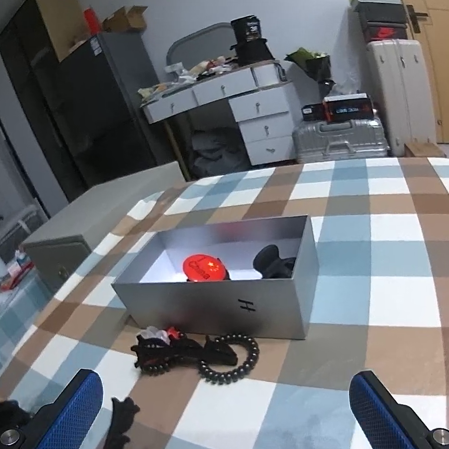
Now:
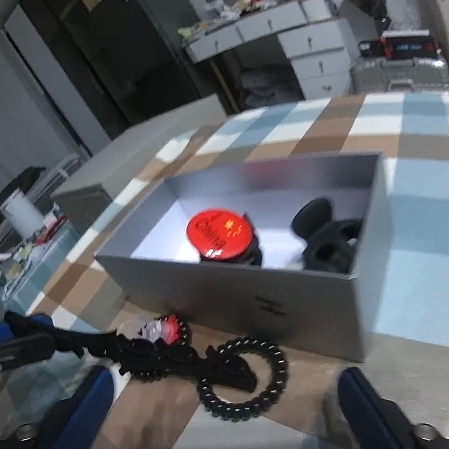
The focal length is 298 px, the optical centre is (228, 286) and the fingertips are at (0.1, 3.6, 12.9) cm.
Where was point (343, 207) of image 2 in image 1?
[286, 250]
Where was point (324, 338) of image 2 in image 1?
[279, 328]
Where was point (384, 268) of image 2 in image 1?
[313, 288]
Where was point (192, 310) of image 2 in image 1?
[187, 320]
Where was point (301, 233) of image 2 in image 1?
[259, 267]
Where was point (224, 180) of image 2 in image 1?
[199, 235]
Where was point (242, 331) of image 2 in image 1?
[223, 331]
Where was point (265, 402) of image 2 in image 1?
[247, 367]
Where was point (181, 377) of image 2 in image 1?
[186, 361]
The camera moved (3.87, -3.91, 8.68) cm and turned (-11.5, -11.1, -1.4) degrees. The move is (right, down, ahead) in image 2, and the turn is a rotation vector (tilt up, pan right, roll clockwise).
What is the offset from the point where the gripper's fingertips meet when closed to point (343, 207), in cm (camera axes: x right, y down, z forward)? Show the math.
Same point in image 1: (286, 250)
Lens distortion: too large to triangulate
Estimated depth: about 17.9 cm
Right of the camera: about 7.5 cm
Down from the camera: about -5.1 cm
Offset = (right, down, depth) - fingertips = (7.5, -5.1, 17.9) - (0.1, 3.6, 12.9) = (7.4, -8.7, 5.0) cm
If I closed now, would that point be between the fingertips? no
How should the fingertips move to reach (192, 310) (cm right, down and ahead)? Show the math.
Same point in image 1: (187, 320)
Lens distortion: small
Corrected for the turn = (187, 320) rotated by (11.5, 11.1, 1.4) degrees = (245, 259)
Parallax in x = 245 - 192 = 53 px
Pixels from centre = 245 - 228 = 17 px
Depth = (focal length * move right - pixels from centre * move ahead) / parallax = (298 * 3.87 - 17 * 8.68) / 53 = (1153.26 - 147.56) / 53 = 1005.7 / 53 = 19.0 cm
Right of the camera = (x - centre x) * depth / focal length = (192 - 228) * 19.0 / 298 = -2.3 cm
Down from the camera = (y - centre y) * depth / focal length = (310 - 286) * 19.0 / 298 = 1.5 cm
Offset = (right, down, depth) - fingertips = (-2.3, 1.5, 19.0) - (0.1, 3.6, 12.9) = (-2.4, -2.1, 6.1) cm
If I closed now, would that point be between the fingertips? no
